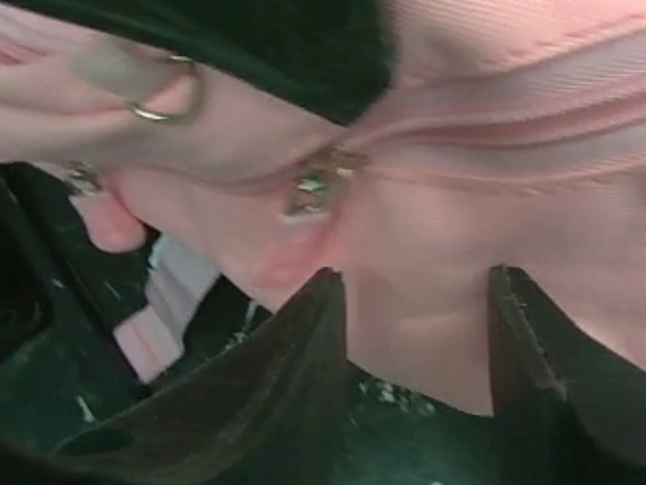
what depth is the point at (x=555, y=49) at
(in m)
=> Close to 0.109 metres.
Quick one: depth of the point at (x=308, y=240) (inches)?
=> Approximately 6.5 inches.
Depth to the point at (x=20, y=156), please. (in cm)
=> Its depth is about 16.8 centimetres.
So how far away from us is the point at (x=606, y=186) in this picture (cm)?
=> 12.7 centimetres.
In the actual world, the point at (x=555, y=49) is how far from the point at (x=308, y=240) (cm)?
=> Best guess: 7.0 centimetres.
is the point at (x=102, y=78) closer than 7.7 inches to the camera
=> yes
